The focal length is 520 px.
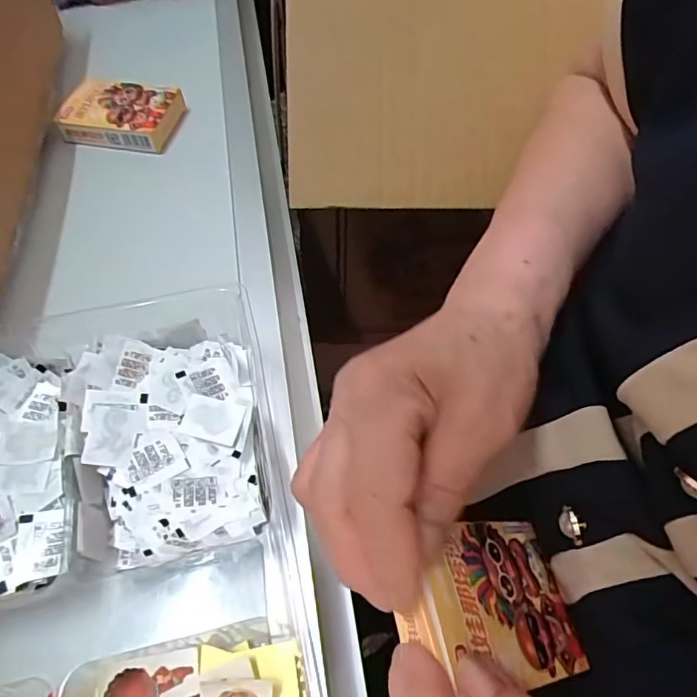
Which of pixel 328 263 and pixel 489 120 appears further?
pixel 328 263

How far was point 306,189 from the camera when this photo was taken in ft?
1.310

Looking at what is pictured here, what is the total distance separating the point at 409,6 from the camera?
0.383 metres

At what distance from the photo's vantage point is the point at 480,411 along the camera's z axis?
0.620 feet

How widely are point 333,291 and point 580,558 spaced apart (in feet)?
1.594

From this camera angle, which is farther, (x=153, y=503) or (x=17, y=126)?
(x=17, y=126)

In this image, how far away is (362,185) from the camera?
407 mm

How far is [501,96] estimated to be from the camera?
0.405 metres

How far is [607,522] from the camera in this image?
0.228m

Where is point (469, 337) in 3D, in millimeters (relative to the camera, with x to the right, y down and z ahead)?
(46, -4, 196)

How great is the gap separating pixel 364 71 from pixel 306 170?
0.082 metres

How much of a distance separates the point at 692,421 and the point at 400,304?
0.556 meters

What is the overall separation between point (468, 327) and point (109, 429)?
195mm

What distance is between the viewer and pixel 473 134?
1.337ft

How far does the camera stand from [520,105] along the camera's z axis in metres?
0.407

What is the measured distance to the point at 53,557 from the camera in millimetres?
247

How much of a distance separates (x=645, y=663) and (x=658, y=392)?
13.7 cm

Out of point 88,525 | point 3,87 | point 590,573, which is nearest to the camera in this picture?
point 590,573

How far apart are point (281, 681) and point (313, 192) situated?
31.8 cm

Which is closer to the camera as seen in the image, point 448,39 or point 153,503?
point 153,503

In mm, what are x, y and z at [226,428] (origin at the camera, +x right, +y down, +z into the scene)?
(-67, 44, 287)

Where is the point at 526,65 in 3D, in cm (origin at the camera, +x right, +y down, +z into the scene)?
(13.8, -21.8, 40.1)

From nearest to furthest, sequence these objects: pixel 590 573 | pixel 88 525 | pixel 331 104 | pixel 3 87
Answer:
1. pixel 590 573
2. pixel 88 525
3. pixel 331 104
4. pixel 3 87
